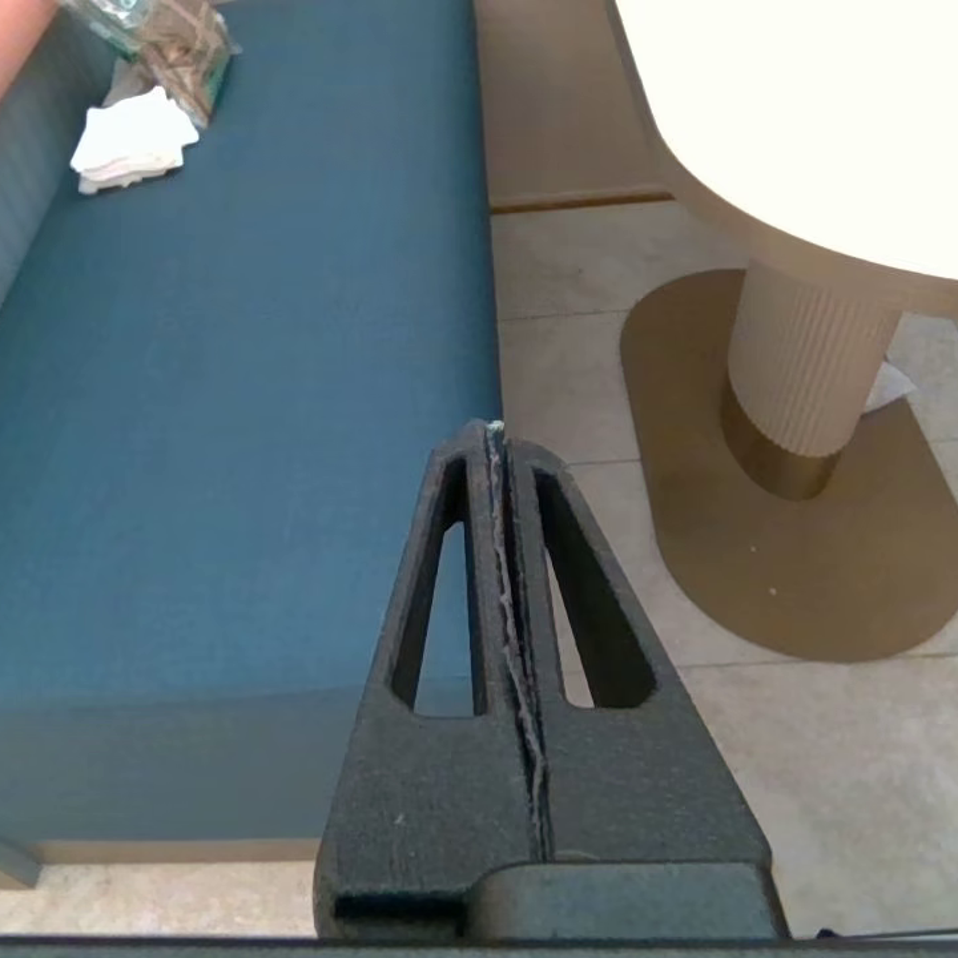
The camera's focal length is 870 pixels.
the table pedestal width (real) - 40.1cm
